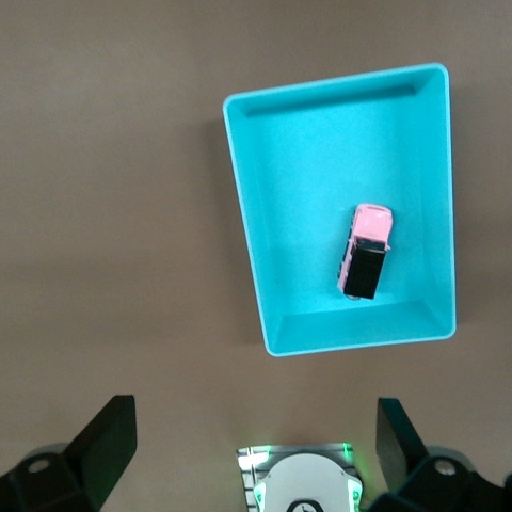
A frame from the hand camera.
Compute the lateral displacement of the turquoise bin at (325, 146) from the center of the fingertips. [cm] 6.6 centimeters to the right
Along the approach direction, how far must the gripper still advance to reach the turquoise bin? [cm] 40.3 centimeters
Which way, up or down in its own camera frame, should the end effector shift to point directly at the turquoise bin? up
